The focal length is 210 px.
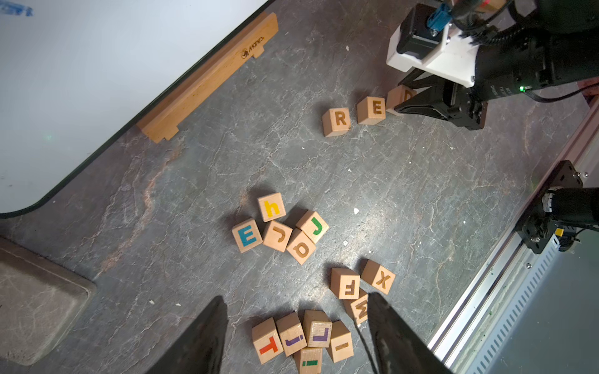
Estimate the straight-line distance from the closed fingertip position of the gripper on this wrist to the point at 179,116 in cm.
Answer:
21.4

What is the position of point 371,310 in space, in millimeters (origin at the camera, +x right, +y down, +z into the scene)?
(32, 51, 91)

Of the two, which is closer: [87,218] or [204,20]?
[204,20]

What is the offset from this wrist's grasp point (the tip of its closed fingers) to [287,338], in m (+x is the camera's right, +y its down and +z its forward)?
(-0.012, 0.126, 0.164)

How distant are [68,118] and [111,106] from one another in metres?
0.030

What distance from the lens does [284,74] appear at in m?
0.306

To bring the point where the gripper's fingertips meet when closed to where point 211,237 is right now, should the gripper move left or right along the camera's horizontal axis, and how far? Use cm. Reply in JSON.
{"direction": "left", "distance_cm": 11.1}

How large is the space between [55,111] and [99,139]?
37 millimetres

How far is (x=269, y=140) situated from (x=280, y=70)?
9.8 cm

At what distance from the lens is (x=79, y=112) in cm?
17.3

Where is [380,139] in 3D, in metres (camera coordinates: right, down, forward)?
(0.135, -0.071, 0.341)

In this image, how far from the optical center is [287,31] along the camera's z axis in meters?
0.310

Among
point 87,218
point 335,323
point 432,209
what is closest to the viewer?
point 87,218

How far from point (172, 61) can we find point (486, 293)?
0.578 metres

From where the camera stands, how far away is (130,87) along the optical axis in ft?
0.628

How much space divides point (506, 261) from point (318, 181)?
1.309 ft

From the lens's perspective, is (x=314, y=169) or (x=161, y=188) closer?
(x=161, y=188)

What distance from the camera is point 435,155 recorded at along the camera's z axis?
36.8 cm

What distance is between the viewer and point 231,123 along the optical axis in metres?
0.284

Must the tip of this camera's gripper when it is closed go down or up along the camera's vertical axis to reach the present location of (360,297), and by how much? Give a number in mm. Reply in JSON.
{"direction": "down", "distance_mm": 93}

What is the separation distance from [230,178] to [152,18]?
0.539ft

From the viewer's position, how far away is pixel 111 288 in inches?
9.50

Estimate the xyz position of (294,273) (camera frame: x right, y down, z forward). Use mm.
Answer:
(-4, 116, 295)

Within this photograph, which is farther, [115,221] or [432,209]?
[432,209]

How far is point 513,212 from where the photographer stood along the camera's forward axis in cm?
40.8

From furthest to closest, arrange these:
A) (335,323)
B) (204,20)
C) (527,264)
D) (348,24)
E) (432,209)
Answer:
(527,264) → (432,209) → (348,24) → (335,323) → (204,20)

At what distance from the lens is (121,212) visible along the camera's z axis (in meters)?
0.247
